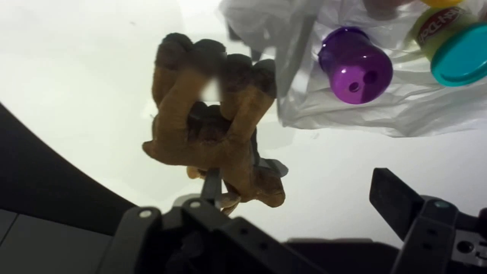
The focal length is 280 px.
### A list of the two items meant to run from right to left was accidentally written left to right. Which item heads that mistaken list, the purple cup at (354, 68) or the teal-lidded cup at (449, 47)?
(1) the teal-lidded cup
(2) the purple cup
(2) the purple cup

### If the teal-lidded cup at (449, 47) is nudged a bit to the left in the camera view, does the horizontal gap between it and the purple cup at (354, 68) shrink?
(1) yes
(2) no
(1) yes

